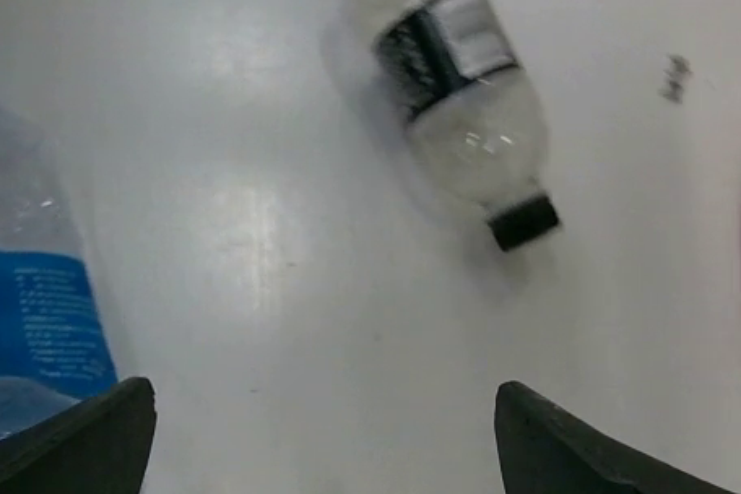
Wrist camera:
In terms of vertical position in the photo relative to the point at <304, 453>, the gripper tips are further up.
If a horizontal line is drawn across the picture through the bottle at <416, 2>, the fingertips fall below it.
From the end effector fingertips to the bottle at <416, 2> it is 194 mm.
